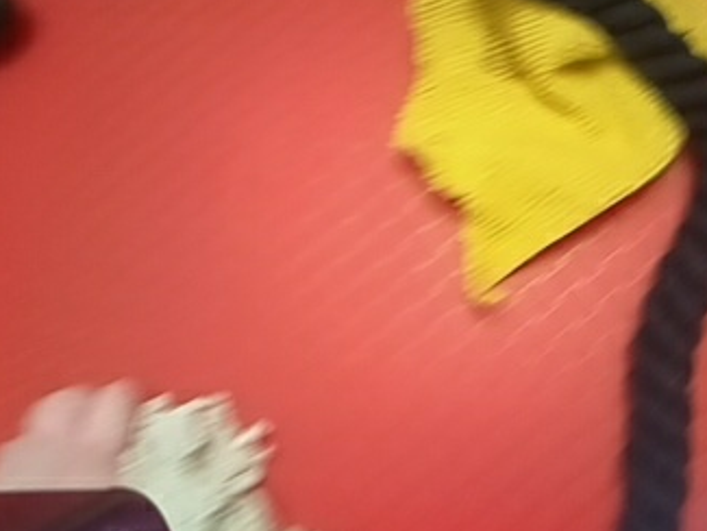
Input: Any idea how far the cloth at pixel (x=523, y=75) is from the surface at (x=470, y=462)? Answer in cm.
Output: Straight line: 12.1 centimeters.
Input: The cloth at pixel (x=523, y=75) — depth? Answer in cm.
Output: Looks like 22.2 centimeters.
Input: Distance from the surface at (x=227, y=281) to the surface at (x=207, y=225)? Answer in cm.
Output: Looks like 2.0 centimeters.
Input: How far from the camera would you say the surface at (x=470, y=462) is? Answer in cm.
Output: The depth is 21.3 centimeters.
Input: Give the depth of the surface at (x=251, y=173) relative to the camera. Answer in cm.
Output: Looks like 24.1 centimeters.
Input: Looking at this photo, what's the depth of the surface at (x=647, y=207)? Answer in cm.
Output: About 21.6 centimeters.
